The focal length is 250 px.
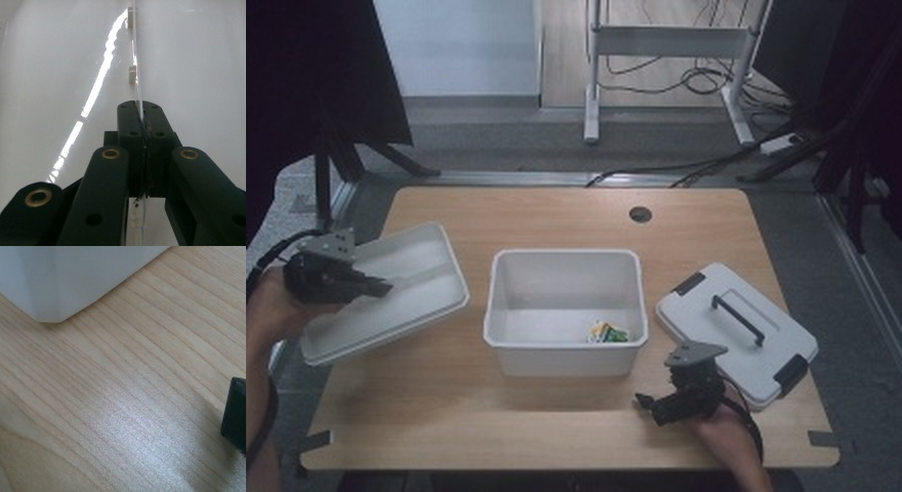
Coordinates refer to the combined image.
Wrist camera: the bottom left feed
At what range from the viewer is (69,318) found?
0.389 ft

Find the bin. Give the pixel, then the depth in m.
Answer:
(57,268), 0.081 m

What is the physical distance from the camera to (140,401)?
4.13 inches

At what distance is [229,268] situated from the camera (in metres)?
0.149

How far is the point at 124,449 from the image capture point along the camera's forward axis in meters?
0.095

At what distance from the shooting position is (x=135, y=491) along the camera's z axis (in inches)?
3.51

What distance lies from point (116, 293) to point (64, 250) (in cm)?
5.4

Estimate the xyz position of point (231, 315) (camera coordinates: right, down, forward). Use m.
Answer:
(0.051, -0.026, 0.133)

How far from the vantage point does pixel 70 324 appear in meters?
0.117

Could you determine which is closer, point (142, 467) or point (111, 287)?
point (142, 467)

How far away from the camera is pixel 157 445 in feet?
0.321

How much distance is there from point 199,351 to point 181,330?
1.3cm

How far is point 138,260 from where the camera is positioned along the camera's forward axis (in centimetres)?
12.3

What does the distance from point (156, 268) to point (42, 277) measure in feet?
0.255

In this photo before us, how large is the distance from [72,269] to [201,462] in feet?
0.275

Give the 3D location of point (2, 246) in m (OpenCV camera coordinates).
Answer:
(-0.040, -0.041, 0.079)

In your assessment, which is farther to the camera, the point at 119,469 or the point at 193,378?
the point at 193,378
